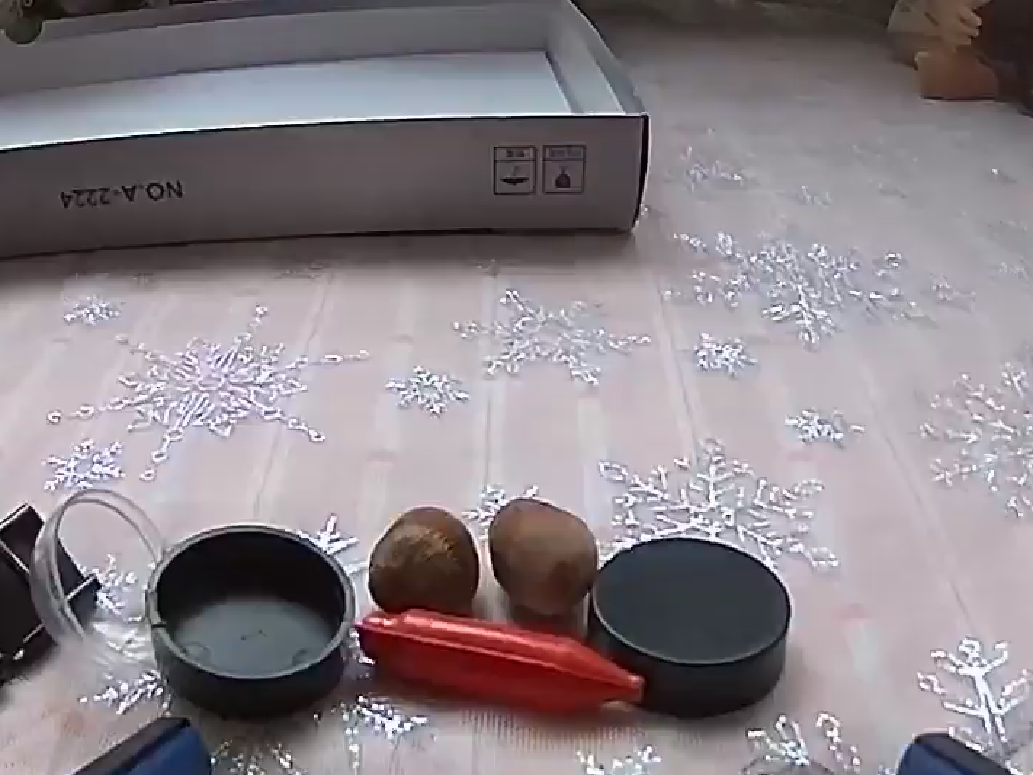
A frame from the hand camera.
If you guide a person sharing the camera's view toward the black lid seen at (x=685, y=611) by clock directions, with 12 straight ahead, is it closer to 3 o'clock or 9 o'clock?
3 o'clock
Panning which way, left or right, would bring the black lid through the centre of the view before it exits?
right
